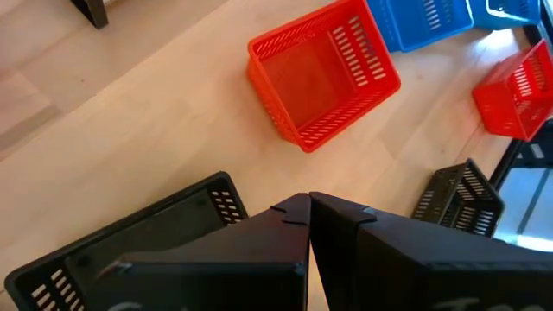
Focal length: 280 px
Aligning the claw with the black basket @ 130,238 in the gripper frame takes 0.146 meters to the left and 0.099 meters down.
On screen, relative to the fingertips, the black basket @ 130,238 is lower.
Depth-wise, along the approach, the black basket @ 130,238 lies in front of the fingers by 0.117 meters.
